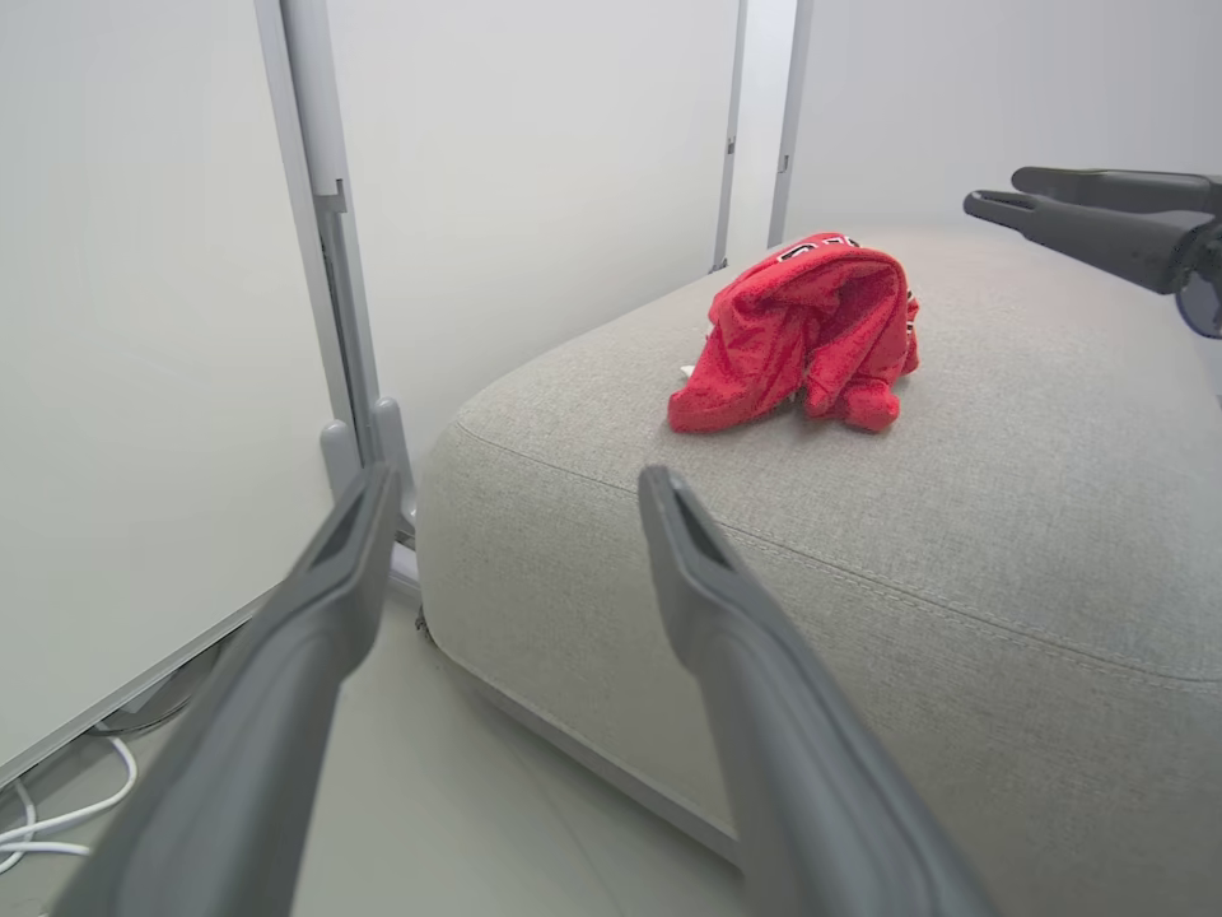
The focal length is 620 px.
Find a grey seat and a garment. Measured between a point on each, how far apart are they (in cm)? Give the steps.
Grey seat: at (1010, 552), depth ≈ 30.5 cm
Garment: at (811, 316), depth ≈ 38.7 cm
Offset in the image plane ≈ 14.9 cm
Depth offset = 38.7 - 30.5 = 8.2 cm
Straight-line distance = √(offset in the image plane² + depth offset²) = √(14.9² + 8.2²) = 17.0 cm
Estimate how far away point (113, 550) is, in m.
0.556
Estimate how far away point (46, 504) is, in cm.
50.3
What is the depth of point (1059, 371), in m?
0.452
